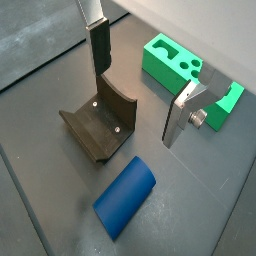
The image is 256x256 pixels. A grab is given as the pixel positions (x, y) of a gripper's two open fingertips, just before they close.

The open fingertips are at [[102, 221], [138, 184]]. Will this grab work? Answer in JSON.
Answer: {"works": false, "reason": "too_narrow"}

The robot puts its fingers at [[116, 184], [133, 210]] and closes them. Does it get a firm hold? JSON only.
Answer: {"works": false, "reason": "too_narrow"}

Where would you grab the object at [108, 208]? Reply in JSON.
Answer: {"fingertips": [[110, 177], [140, 219]]}

